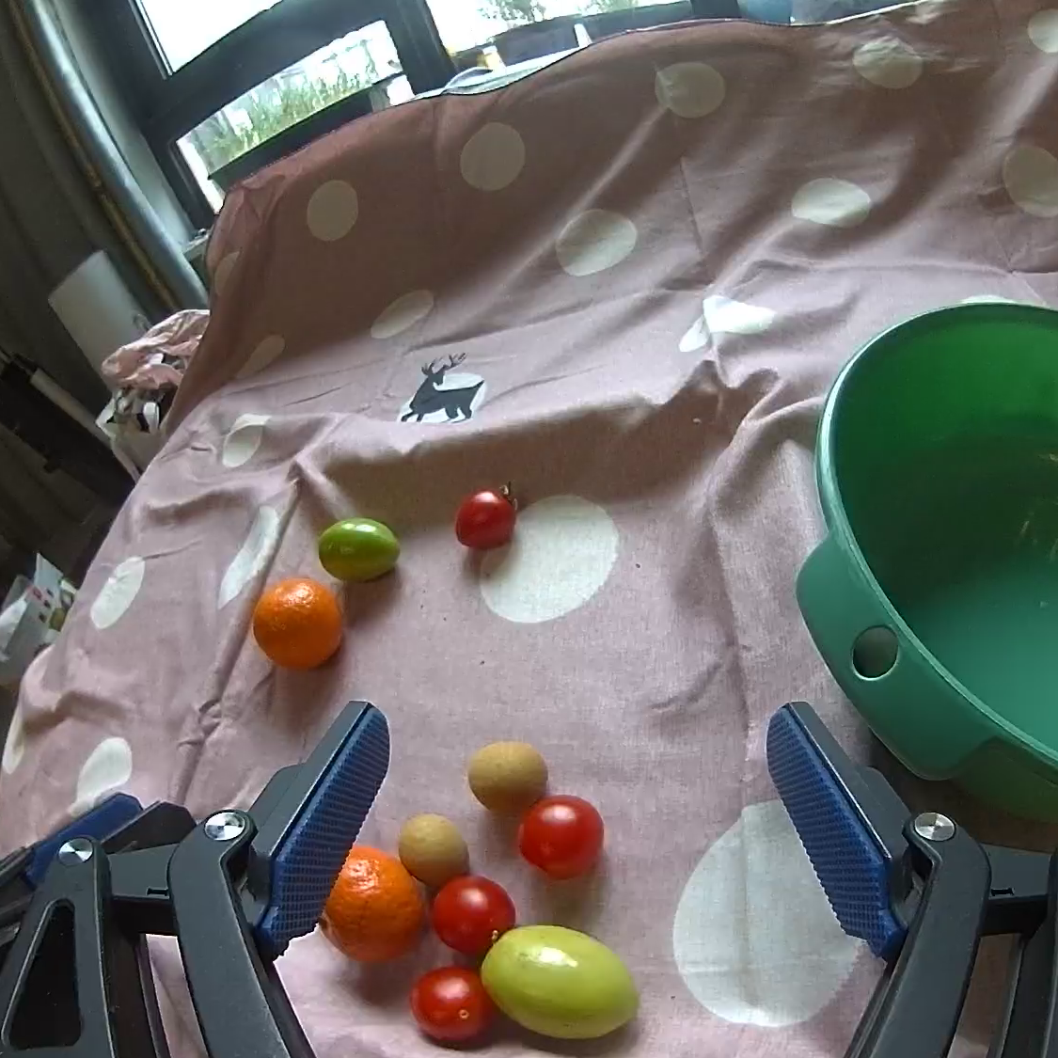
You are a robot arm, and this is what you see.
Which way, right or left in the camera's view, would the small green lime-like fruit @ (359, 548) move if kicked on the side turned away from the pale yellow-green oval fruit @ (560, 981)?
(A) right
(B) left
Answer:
A
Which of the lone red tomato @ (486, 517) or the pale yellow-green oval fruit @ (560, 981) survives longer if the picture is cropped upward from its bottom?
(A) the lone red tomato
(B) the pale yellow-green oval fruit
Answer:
A
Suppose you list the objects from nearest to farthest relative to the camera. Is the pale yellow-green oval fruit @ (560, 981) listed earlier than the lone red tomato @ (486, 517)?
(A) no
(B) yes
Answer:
B
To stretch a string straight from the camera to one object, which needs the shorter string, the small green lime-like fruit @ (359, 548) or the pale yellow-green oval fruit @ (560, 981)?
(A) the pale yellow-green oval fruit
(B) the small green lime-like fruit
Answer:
A
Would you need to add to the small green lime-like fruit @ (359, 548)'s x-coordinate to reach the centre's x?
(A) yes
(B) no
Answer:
A
